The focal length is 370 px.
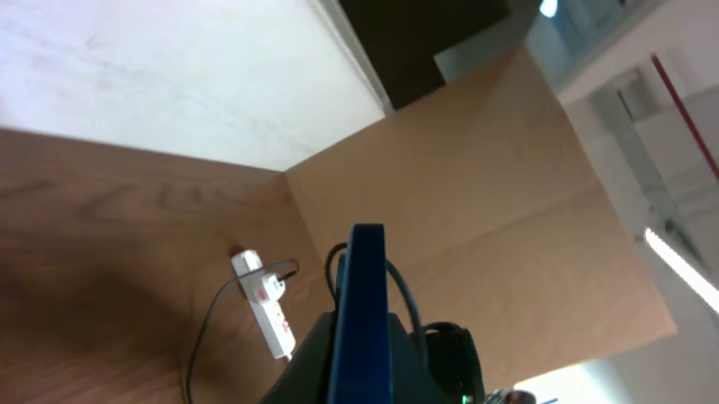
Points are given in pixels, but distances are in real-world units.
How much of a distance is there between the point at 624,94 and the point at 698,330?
191.9 centimetres

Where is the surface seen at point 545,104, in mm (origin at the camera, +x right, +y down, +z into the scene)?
(464, -248, 921)

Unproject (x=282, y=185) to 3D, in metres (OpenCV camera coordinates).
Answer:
(-0.234, -0.049, 1.070)

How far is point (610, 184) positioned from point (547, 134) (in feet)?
9.027

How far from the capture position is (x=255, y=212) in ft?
2.794

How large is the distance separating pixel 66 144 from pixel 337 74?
41.0 centimetres

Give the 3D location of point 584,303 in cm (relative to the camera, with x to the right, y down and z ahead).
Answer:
(55.8, 25.4, 91.0)

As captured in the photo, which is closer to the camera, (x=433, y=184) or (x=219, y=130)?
(x=219, y=130)

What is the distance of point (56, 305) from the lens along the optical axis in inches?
14.48

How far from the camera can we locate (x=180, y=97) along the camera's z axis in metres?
0.499

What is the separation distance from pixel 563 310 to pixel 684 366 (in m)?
2.935

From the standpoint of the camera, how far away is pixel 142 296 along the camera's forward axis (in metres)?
0.467

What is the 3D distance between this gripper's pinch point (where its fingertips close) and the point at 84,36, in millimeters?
399

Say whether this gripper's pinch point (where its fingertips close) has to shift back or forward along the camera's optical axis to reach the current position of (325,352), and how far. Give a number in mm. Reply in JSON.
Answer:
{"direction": "back", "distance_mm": 25}

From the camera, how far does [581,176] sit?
905 millimetres

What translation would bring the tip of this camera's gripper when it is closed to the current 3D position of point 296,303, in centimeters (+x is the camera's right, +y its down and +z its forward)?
(-15.3, 20.0, 74.7)

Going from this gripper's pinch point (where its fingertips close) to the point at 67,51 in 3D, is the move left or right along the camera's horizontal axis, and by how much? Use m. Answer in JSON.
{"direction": "left", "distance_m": 0.279}

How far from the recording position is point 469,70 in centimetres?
102.9

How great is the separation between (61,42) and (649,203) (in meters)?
3.764

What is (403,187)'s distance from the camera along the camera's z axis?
101.2cm

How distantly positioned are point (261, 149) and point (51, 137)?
0.433 metres

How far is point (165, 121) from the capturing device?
1.779ft

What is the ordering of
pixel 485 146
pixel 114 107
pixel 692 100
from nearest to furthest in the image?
pixel 114 107 → pixel 485 146 → pixel 692 100

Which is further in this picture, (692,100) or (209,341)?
(692,100)

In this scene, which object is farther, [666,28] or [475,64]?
[666,28]

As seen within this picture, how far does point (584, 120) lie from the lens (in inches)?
124.87

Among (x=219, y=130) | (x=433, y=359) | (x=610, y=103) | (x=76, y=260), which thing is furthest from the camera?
(x=610, y=103)
